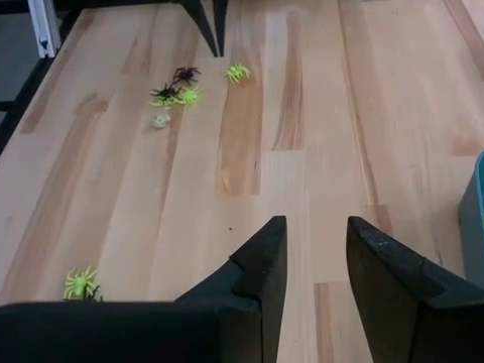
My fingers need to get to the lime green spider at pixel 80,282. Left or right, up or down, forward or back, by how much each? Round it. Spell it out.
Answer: eighteen centimetres to the left, eleven centimetres down and twelve centimetres forward
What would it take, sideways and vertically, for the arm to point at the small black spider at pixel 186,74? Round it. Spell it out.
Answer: fourteen centimetres to the left and four centimetres up
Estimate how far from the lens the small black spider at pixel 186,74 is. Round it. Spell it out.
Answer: thirty-nine centimetres
